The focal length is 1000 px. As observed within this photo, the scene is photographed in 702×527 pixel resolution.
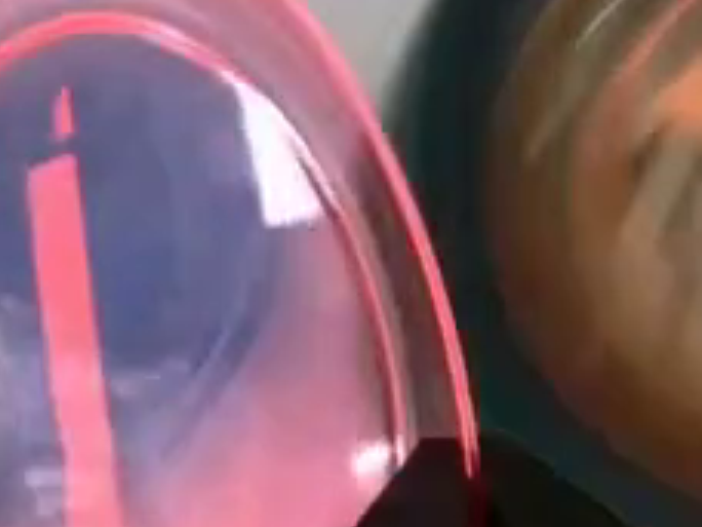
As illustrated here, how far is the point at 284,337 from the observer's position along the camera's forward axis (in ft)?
0.424

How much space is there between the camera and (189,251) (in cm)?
13.4

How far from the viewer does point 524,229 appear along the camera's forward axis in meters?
0.207

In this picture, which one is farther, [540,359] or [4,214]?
[540,359]

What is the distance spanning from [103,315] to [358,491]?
1.72 inches

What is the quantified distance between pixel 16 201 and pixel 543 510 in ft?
0.304

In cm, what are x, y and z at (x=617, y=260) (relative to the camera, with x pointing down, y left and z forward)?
(0.0, -5.4, 20.0)

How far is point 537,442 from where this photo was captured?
0.634ft

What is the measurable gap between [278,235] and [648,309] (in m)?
0.096

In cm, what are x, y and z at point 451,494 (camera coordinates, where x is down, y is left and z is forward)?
(2.1, -0.9, 8.8)

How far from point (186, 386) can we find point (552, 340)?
90mm

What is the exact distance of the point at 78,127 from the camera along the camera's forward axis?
0.140m

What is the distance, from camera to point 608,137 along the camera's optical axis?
0.208m

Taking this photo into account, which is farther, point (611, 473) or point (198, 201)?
point (611, 473)

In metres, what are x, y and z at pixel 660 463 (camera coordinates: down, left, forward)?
(0.038, -0.058, 0.185)

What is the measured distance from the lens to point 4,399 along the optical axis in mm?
146

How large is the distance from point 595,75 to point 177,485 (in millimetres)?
127

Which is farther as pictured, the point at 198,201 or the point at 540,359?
the point at 540,359

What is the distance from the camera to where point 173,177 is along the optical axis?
134mm

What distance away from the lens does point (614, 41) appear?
0.212 metres
